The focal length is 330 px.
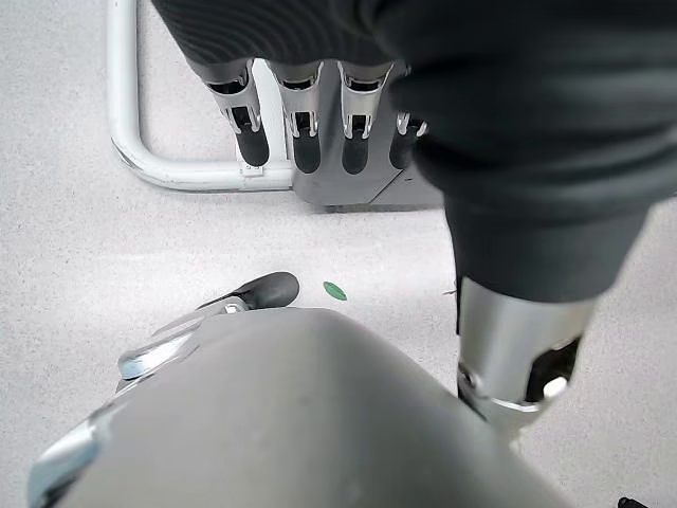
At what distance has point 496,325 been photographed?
72 millimetres

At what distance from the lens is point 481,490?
3.26 inches

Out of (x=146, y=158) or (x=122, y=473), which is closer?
(x=122, y=473)

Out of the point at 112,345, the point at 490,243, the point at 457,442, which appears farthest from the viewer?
the point at 112,345

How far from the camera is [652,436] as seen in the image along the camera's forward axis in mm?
718

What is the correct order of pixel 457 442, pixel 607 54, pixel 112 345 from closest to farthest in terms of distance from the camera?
1. pixel 607 54
2. pixel 457 442
3. pixel 112 345

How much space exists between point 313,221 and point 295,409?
1.784 ft

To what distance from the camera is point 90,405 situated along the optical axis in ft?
1.76

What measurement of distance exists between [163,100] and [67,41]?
0.21 m

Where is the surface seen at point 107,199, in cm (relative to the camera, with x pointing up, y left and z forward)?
(12.8, 41.6, 58.1)

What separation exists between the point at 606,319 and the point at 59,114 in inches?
45.84

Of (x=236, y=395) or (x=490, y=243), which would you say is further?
(x=236, y=395)

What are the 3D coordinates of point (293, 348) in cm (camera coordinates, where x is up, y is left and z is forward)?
(-3.5, 2.4, 15.2)

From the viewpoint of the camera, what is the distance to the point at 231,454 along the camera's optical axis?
0.347 ft

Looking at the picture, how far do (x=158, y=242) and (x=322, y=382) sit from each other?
0.57 metres

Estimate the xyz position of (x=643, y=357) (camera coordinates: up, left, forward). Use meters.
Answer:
(-0.190, -0.669, 0.746)

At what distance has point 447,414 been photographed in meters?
0.10

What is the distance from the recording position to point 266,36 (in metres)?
0.08

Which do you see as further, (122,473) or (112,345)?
(112,345)

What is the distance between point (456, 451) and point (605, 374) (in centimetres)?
84.3

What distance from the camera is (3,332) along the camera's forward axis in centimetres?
53.2

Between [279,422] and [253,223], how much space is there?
1.786 feet

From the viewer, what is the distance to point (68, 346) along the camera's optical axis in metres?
0.54
